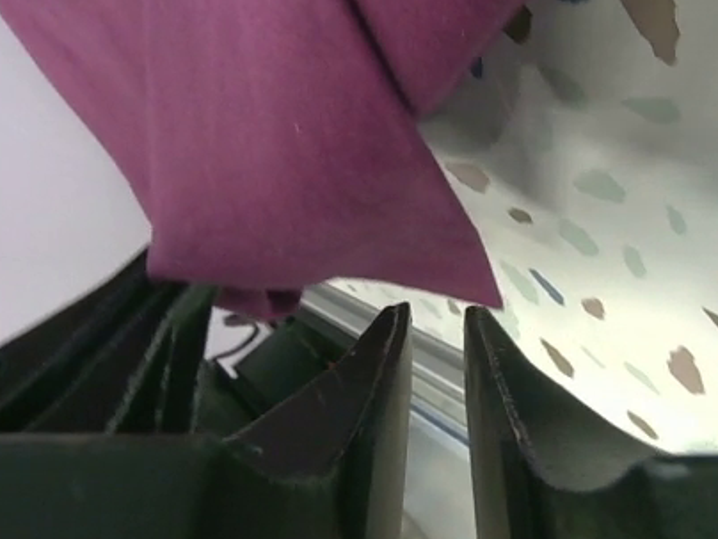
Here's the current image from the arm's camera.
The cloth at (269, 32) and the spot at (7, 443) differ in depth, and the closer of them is the spot at (7, 443).
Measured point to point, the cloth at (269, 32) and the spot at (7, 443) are 11.6 centimetres apart.
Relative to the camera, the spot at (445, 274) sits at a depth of 19.0 centimetres.
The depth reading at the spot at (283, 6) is 13.3 centimetres.
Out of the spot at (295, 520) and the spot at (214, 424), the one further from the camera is the spot at (214, 424).
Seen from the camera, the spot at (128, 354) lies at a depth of 20.1 centimetres.
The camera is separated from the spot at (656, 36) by 13.2 centimetres.
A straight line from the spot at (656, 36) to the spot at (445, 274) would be 8.3 centimetres long.
